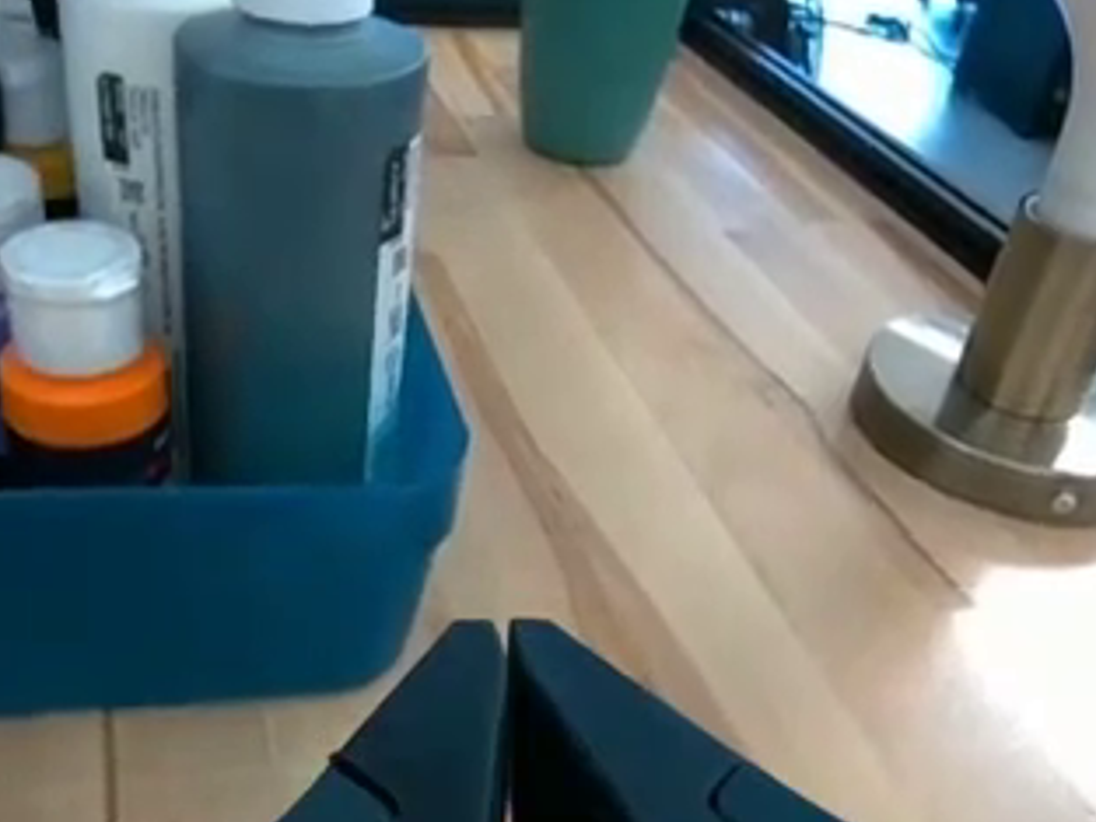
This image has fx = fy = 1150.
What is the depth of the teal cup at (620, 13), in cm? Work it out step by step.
True size ≈ 7.0 cm
Endpoints: (525, 9), (682, 17)
Apparent size = √((682 - 525)² + (17 - 9)²) = 157 px
Distance = focal length · true size / apparent size = 1150 · 7.0 / 157 = 51.3 cm
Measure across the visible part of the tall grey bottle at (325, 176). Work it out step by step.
True size ≈ 4.5 cm
Endpoints: (183, 176), (414, 176)
Apparent size = 414 - 183 = 231 px
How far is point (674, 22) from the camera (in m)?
0.52
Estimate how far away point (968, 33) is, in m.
3.61
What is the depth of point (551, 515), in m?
0.33
